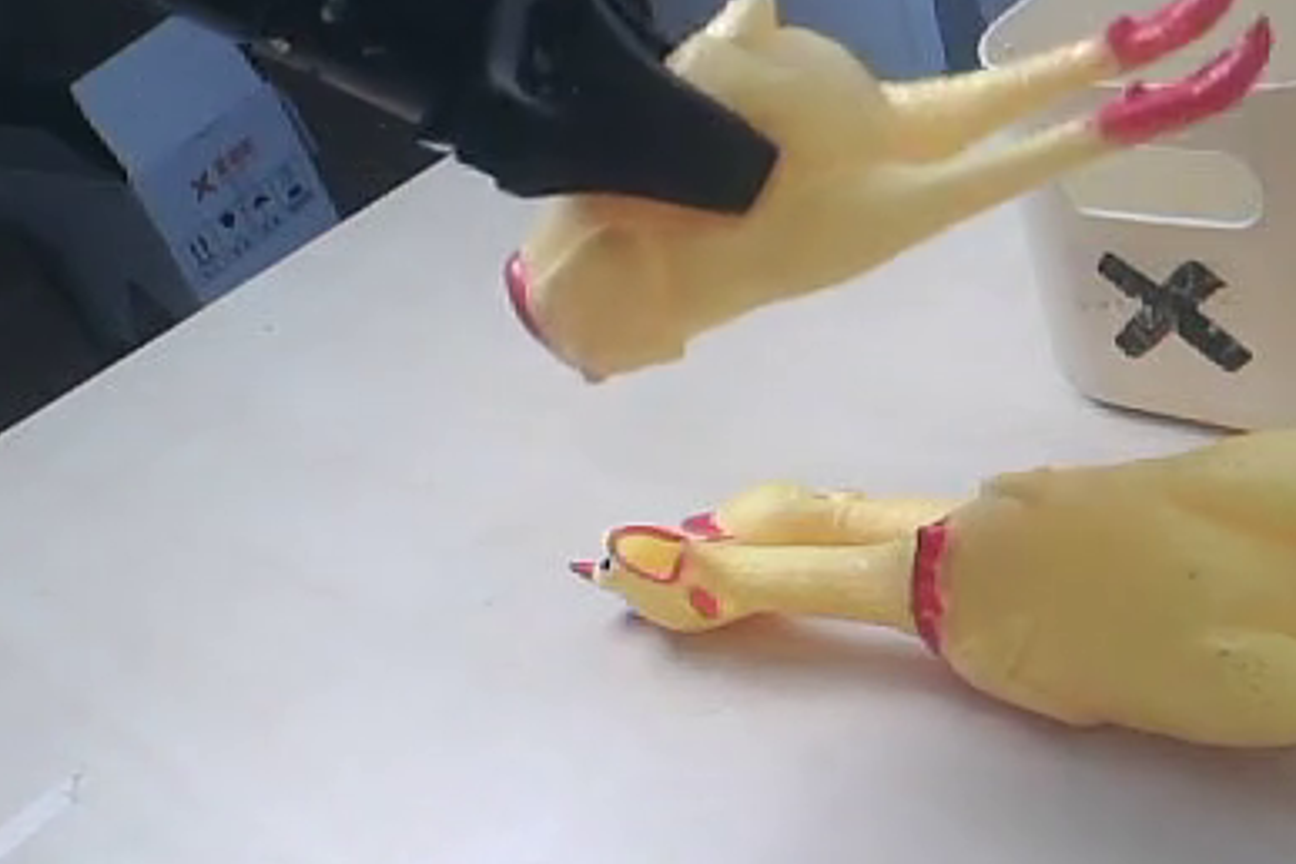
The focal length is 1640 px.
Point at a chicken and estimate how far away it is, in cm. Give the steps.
Pixel: (1163, 594)
Edge pixels: (1105, 467), (1118, 724)
Size in the image = sqrt((1118 - 1105)**2 + (724 - 467)**2) = 257 px
Actual size ~ 7.8 cm
Distance = focal length * actual size / size in the image = 1640 * 7.8 / 257 = 49.8 cm
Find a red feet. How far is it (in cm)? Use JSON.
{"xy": [1150, 35], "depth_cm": 41.2}
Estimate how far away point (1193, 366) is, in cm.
61.4
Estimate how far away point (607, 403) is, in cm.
80.7
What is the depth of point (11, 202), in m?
2.020
